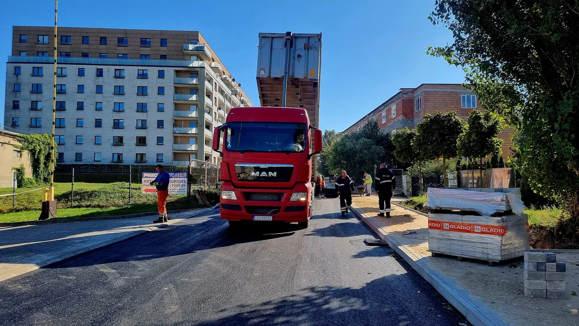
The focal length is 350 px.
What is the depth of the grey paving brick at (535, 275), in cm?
395.3
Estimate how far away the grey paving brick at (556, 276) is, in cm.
393.6
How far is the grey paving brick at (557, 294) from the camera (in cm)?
395.7
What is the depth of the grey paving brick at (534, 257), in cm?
404.3
